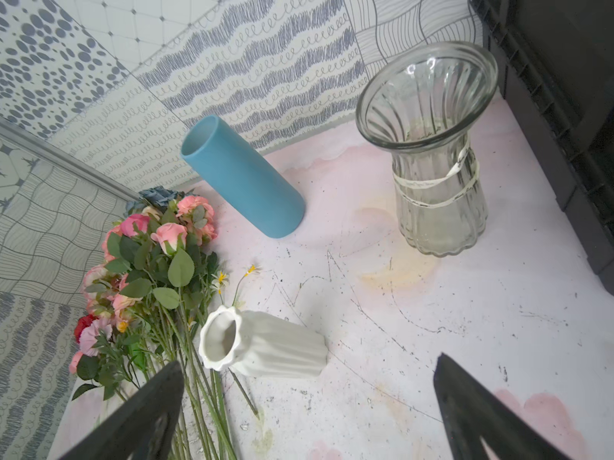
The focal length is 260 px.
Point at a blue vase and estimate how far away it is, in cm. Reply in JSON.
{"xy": [223, 158], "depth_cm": 34.1}
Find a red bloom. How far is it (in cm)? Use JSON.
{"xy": [85, 320], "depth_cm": 60.1}
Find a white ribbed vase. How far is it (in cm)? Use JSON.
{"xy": [252, 342], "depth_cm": 23.4}
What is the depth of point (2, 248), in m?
0.586
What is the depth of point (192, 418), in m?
0.419
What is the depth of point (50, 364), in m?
0.620
